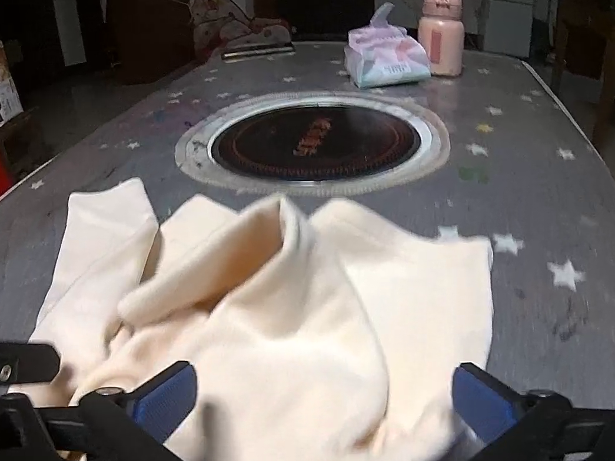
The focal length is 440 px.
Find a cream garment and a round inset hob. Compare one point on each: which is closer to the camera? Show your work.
Cream garment: at (325, 333), depth ≈ 21.6 cm
Round inset hob: at (322, 142), depth ≈ 47.7 cm
Compare the depths: 21.6 < 47.7
Closer: cream garment
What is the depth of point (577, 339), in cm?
23.4
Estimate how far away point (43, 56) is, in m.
3.623
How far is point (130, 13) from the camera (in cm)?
305.5
